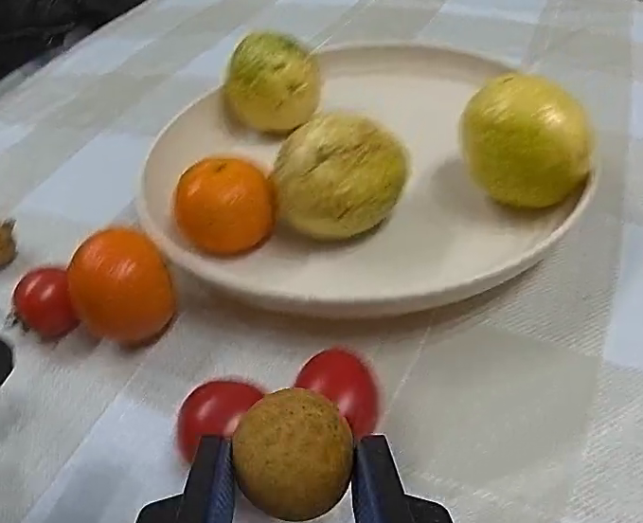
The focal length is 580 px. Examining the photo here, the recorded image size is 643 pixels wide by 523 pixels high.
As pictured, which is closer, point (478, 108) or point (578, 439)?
point (578, 439)

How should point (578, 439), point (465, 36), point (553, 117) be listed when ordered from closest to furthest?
point (578, 439), point (553, 117), point (465, 36)

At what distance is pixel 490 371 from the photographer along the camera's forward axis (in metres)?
0.183

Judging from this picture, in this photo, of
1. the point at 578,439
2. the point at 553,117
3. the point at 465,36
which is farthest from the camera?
the point at 465,36

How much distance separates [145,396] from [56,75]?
0.383m

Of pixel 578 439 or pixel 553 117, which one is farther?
pixel 553 117

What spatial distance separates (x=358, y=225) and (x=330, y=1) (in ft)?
1.062

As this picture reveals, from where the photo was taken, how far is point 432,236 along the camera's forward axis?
231 millimetres

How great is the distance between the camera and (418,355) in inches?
7.53

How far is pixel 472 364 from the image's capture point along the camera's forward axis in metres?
0.186

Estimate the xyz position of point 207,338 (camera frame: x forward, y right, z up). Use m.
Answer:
(0.209, -0.041, -0.028)

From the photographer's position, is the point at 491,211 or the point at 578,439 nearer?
the point at 578,439

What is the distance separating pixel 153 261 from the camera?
0.198 meters

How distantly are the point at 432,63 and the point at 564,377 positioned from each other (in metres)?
0.203

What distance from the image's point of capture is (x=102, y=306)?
0.188 m

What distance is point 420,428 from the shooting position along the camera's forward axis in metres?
0.171

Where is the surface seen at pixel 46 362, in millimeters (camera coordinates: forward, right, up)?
(211, -109, -39)

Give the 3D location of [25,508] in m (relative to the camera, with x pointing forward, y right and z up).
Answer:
(0.163, -0.099, -0.081)

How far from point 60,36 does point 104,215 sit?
709 mm

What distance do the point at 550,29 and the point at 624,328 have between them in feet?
0.934

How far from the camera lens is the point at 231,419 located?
152 mm

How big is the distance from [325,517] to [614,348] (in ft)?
0.371

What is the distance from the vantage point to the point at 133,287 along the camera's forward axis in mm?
191
